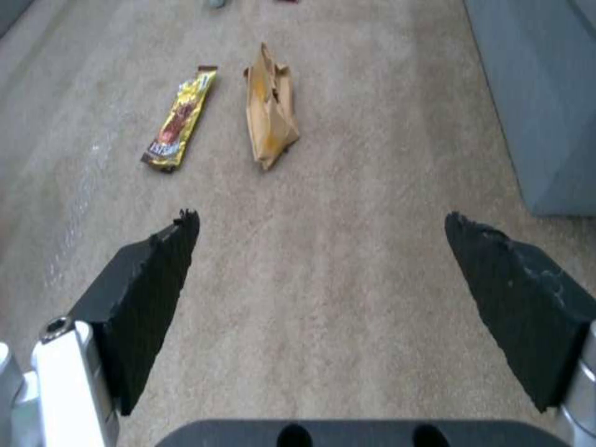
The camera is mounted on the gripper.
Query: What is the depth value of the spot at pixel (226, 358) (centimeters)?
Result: The camera is 38.7cm from the spot at pixel (226, 358).
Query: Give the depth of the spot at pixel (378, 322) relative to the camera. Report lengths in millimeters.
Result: Close to 382mm.
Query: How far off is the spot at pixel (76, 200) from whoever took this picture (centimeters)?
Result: It's 54.6cm away.
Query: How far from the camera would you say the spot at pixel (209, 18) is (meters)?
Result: Approximately 0.769m.
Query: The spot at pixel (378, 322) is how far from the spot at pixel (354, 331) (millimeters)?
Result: Close to 32mm.
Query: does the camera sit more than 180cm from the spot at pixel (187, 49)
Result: No.
